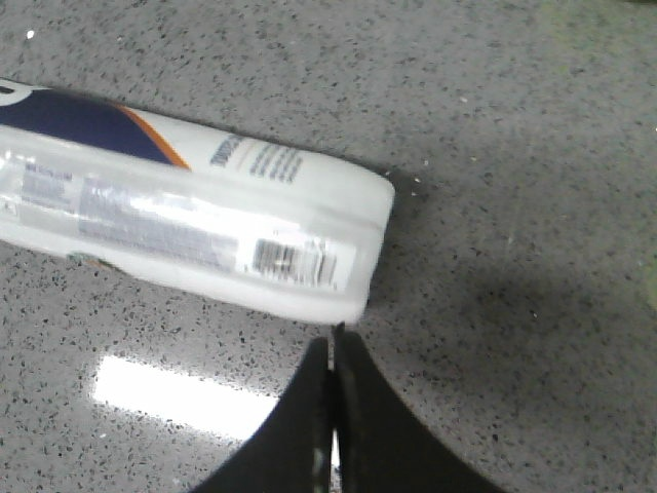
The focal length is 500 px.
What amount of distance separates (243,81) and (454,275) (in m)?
0.151

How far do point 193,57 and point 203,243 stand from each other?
131mm

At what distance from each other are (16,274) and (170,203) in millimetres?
125

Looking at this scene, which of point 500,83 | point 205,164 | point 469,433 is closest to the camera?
point 205,164

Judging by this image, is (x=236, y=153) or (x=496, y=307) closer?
(x=236, y=153)

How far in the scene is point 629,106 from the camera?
10.25 inches

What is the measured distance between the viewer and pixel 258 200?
0.194m

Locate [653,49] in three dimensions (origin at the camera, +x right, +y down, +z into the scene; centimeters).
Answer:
(17.0, -9.6, 26.4)

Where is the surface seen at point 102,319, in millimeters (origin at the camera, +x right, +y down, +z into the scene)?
(-113, 43, 259)

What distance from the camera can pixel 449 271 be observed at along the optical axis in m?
0.253

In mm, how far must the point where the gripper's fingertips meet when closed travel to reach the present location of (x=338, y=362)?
18

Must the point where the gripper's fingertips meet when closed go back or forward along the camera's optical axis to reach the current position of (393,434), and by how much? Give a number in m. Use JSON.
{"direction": "back", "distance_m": 0.042}

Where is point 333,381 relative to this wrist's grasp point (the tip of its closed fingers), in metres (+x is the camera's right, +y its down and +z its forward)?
(-0.002, -0.004, -0.021)

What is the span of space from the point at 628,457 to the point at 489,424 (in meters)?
0.065

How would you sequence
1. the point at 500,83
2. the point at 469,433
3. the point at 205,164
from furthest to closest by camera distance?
1. the point at 500,83
2. the point at 469,433
3. the point at 205,164

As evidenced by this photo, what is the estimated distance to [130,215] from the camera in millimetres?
199

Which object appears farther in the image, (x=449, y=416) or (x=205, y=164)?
(x=449, y=416)

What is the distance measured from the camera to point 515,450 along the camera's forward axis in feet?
0.785

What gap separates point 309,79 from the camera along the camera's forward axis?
272mm

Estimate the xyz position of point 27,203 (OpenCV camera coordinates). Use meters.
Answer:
(-0.120, -0.012, 0.205)

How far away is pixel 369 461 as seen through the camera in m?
0.067

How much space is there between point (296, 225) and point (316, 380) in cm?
10.5

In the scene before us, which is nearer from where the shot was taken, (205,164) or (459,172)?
(205,164)

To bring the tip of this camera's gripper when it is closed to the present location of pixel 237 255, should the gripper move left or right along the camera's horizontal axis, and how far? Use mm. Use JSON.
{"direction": "left", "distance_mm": 37}

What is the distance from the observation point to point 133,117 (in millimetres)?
216

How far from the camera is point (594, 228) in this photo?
252mm

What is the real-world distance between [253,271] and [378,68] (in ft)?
0.454
